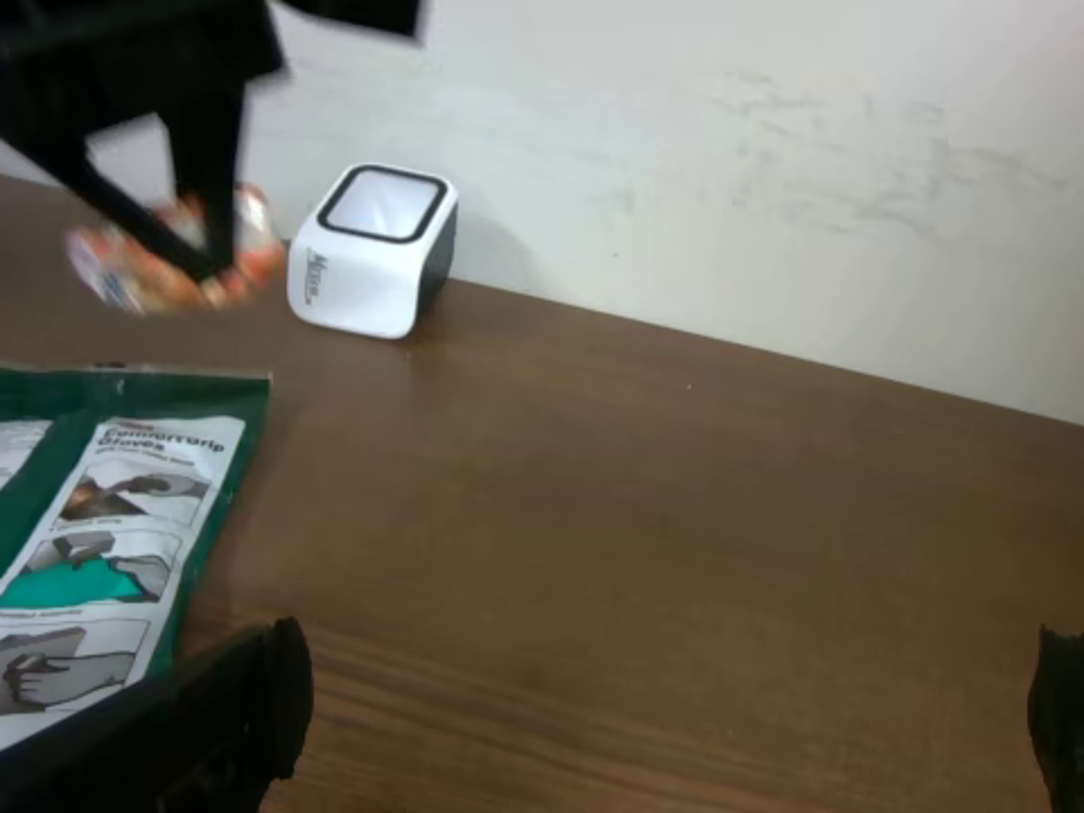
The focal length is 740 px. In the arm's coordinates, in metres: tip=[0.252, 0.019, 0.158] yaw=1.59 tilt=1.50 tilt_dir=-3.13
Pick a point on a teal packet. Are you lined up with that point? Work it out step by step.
Teal packet: pixel (89, 455)
Going straight down, the gripper lands: below the picture
Gap right in the picture ≈ -0.238 m
Gap up in the picture ≈ 0.213 m
Picture right, in the arm's axes = (cos(yaw), sin(yaw)) = (cos(1.59), sin(1.59)) = (-0.019, 1.000)
Picture up, in the arm's axes = (-sin(yaw), cos(yaw)) = (-1.000, -0.019)
Move = gap right × picture right + gap up × picture up = -0.238 × (-0.019, 1.000) + 0.213 × (-1.000, -0.019) = (-0.208, -0.242) m
New position = tip + move = (0.252, 0.019) + (-0.208, -0.242) = (0.044, -0.223) m
Distance to move = √((-0.208)² + (-0.242)²) = 0.319 m
Lined up (within 0.02 m)? 0.319 ≥ 0.02, so no
